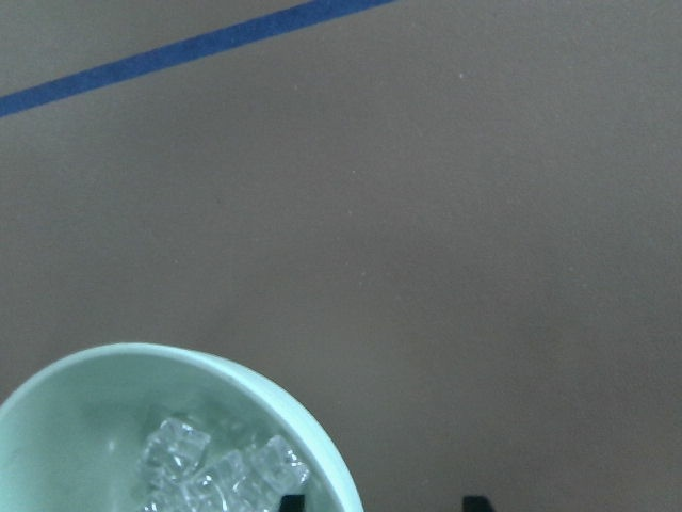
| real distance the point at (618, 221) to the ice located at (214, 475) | 17.1 centimetres |
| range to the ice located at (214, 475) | 18.7 centimetres |
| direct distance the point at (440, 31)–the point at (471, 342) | 11.5 centimetres |
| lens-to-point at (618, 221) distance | 16.4 centimetres |
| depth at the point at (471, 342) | 17.3 centimetres |
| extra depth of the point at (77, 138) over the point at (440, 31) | 4.0 centimetres |
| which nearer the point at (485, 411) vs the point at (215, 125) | the point at (485, 411) |
